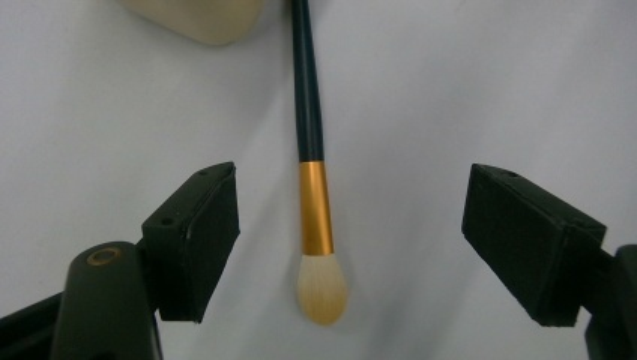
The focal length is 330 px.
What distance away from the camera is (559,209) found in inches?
2.84

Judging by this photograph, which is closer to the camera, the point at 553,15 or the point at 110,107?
the point at 110,107

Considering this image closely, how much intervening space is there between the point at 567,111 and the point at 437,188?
0.09m

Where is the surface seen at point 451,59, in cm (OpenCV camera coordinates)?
(7.2, -6.6, 17.7)

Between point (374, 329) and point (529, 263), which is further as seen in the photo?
point (374, 329)

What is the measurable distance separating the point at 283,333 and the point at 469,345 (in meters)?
0.10

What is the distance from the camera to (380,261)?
176 mm

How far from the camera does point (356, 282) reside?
175 mm

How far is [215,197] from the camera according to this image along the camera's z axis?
8.2cm

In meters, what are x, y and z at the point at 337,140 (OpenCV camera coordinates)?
(0.010, -0.021, 0.172)

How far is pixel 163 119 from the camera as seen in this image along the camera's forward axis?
0.16 metres

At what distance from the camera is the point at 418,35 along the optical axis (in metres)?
0.17

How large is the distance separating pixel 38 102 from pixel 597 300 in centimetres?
22.3

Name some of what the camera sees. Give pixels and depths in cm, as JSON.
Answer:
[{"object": "brush", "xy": [313, 186], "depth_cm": 15.9}, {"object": "cream cup", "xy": [196, 17], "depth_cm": 13.1}]

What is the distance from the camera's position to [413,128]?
176 mm

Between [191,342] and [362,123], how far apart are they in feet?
0.47

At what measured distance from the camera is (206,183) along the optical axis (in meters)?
0.09

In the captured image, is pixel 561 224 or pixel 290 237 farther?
pixel 290 237
